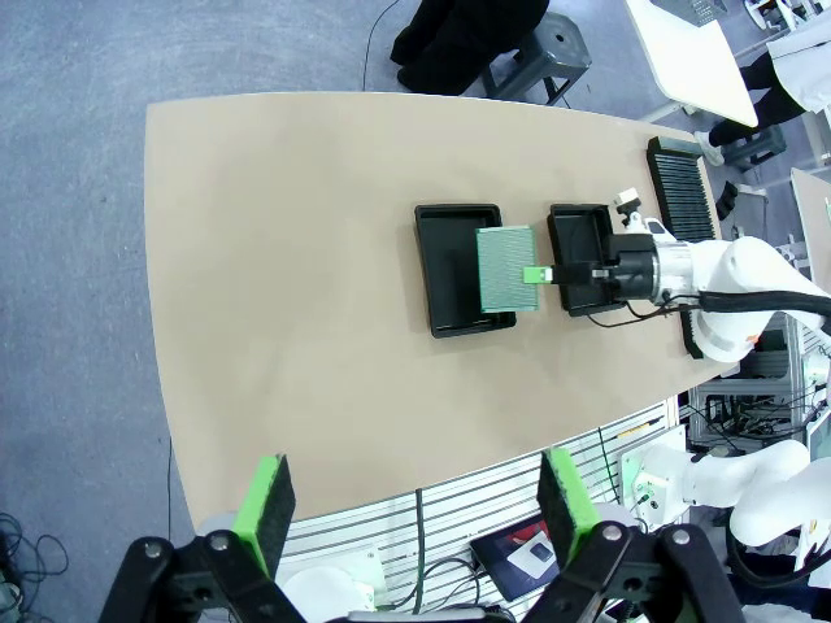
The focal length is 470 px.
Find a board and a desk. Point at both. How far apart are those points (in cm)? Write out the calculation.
Board: at (507, 269), depth: about 63.7 cm
Desk: at (286, 261), depth: about 59.8 cm
Offset in the image plane: about 29.7 cm
Depth offset = 63.7 - 59.8 = 3.9 cm
Straight-line distance = sqrt(offset in the image plane^2 + depth offset^2) = sqrt(29.7^2 + 3.9^2) = 30.0 cm
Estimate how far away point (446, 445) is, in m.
0.665
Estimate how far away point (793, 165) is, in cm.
312.9
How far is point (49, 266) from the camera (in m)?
1.145
